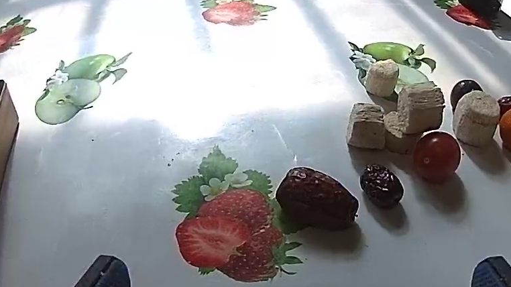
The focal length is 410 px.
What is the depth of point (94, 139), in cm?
26.0
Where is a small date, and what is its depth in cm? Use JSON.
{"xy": [381, 184], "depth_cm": 22.6}
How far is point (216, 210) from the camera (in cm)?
22.6
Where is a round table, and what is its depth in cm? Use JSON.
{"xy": [237, 103], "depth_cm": 29.3}
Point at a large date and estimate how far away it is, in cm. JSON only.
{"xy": [317, 197], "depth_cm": 21.1}
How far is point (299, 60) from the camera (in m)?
0.338
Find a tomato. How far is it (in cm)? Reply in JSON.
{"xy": [436, 155], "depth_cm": 23.5}
